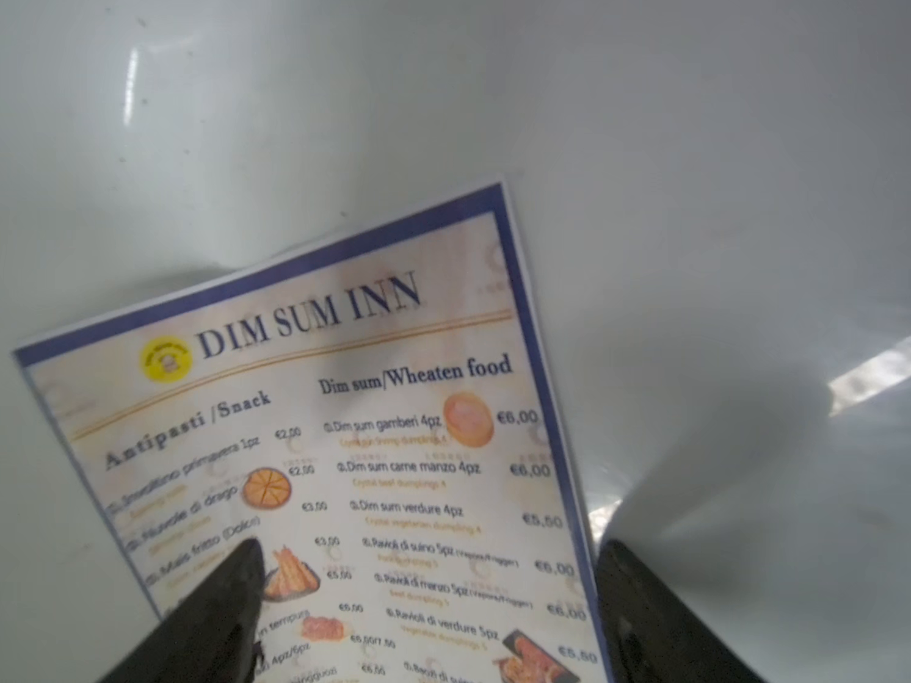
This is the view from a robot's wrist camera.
Is the DIM SUM INN sheet @ (362, 439) leftward or rightward of the gripper?
=> left
In the tool frame, what's the up/down move from the current aim to the DIM SUM INN sheet @ (362, 439)? [m]
=> up by 0.014
If we only count the gripper's forward direction, how far is the DIM SUM INN sheet @ (362, 439) from the fingertips? [m]
=> 0.023
